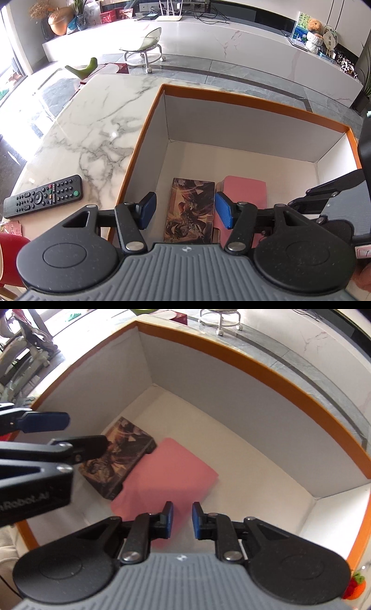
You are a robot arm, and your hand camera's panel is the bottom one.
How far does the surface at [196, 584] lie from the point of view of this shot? Estimated at 1.7 inches.
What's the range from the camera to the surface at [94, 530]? Somewhere near 3.0 inches.
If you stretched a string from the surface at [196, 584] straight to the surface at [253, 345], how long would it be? Around 48.5 inches.
